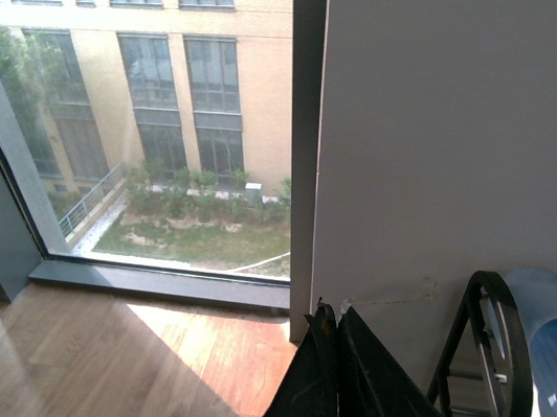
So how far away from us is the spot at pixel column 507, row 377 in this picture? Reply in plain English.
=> The spot at pixel column 507, row 377 is at a depth of 35.1 centimetres.
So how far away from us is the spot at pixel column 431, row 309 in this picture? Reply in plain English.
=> The spot at pixel column 431, row 309 is at a depth of 54.5 centimetres.
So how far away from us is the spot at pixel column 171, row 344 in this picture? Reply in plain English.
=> The spot at pixel column 171, row 344 is at a depth of 102.2 centimetres.
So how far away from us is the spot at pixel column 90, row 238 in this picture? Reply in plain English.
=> The spot at pixel column 90, row 238 is at a depth of 116.0 centimetres.
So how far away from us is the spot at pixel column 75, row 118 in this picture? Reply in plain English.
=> The spot at pixel column 75, row 118 is at a depth of 93.3 centimetres.
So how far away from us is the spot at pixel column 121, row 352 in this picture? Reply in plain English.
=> The spot at pixel column 121, row 352 is at a depth of 100.4 centimetres.
